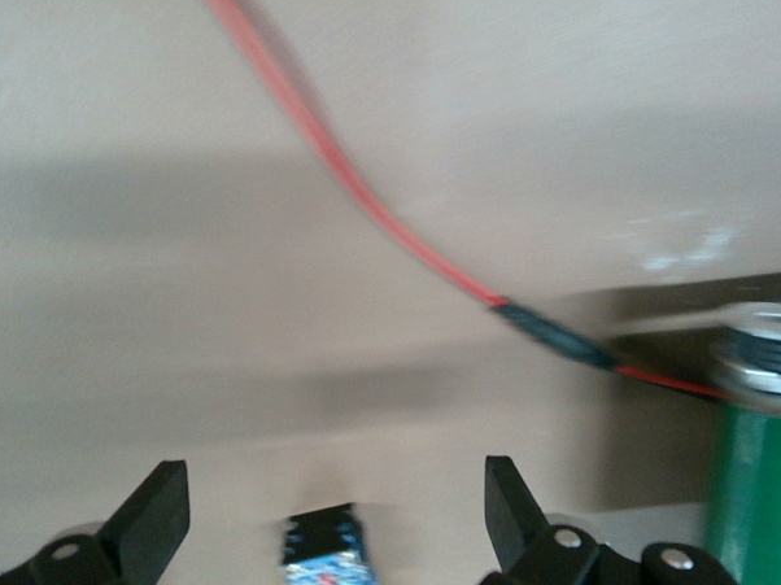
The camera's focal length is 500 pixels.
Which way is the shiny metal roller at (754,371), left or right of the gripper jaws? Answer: right
